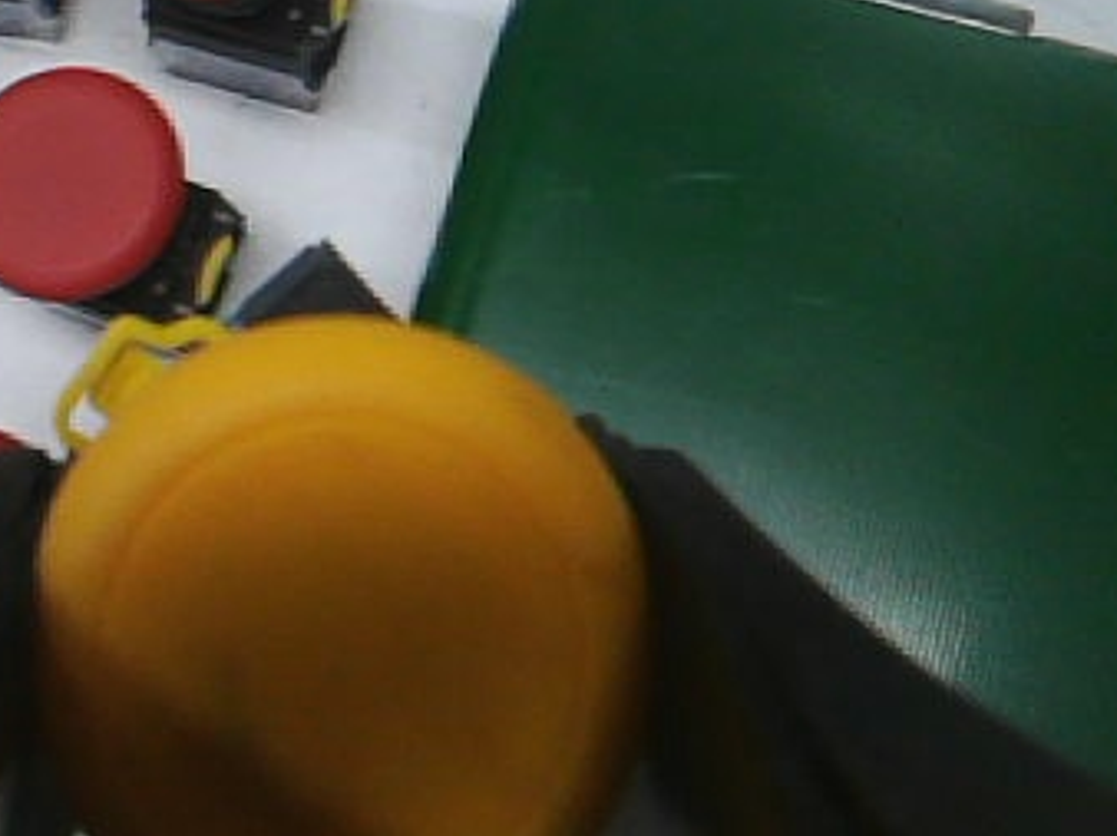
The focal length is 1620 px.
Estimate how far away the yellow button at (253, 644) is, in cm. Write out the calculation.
Real size ≈ 3.8 cm
Opposite edges: (41, 644), (646, 644)
Apparent size = 646 - 41 = 605 px
Distance from the camera = focal length · real size / apparent size = 1620 · 3.8 / 605 = 10.2 cm
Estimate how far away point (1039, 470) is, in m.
0.24
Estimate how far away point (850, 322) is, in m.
0.25
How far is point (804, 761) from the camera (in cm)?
8.0
